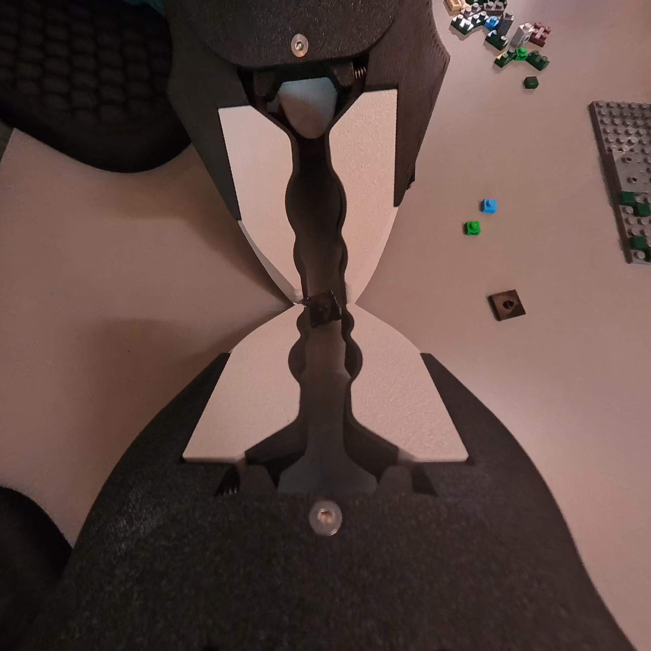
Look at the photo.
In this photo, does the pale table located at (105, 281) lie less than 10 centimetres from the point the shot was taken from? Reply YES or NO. NO
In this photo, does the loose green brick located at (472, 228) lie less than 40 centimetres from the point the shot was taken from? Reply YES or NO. YES
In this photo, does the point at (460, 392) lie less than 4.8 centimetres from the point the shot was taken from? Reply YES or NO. NO
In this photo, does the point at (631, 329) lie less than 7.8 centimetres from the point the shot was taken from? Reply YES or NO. NO
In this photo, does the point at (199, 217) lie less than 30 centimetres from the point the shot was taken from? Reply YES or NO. YES
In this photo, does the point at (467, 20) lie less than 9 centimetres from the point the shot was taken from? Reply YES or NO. NO
